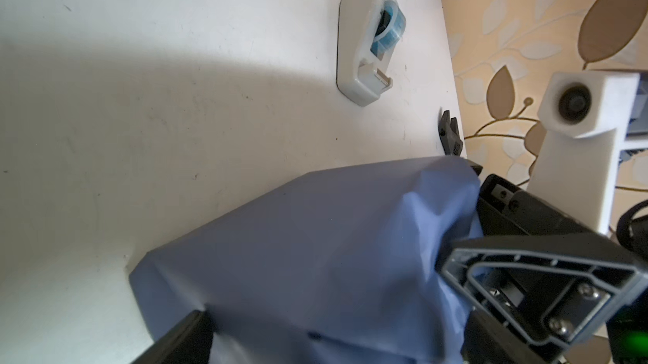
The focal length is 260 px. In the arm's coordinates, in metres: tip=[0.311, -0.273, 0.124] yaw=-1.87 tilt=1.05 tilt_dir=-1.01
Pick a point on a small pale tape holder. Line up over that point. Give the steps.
Small pale tape holder: pixel (365, 46)
Spot straight below the gripper: (209, 294)
Gap right in the picture ~ 0.114 m
Gap up in the picture ~ 0.217 m
Picture right, in the arm's axes = (cos(yaw), sin(yaw)) = (cos(-1.87), sin(-1.87)) = (-0.295, -0.956)
Picture up, in the arm's axes = (-sin(yaw), cos(yaw)) = (0.956, -0.295)
Move = gap right * picture right + gap up * picture up = 0.114 * (-0.295, -0.956) + 0.217 * (0.956, -0.295) = (0.174, -0.173) m
Target = tip + move = (0.311, -0.273) + (0.174, -0.173) = (0.485, -0.446) m
Length of the move = sqrt(0.174**2 + (-0.173)**2) = 0.245 m
Already lined up (within 0.02 m)? 0.245 >= 0.02, so no
